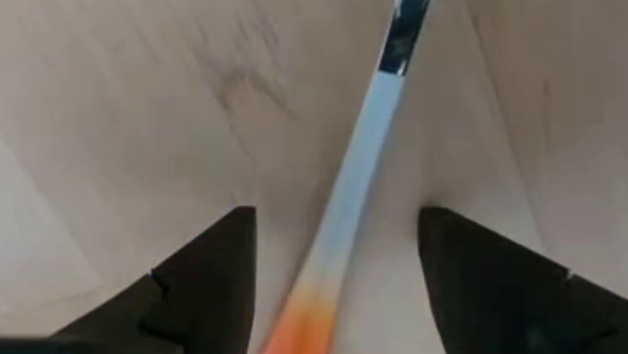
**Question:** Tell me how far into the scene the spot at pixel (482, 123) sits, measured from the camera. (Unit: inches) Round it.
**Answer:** 4 inches.

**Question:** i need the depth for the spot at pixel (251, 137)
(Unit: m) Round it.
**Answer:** 0.10 meters.

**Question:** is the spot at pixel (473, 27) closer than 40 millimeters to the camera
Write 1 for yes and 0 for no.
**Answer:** 0

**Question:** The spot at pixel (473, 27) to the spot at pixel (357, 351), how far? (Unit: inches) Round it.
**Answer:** 3 inches.

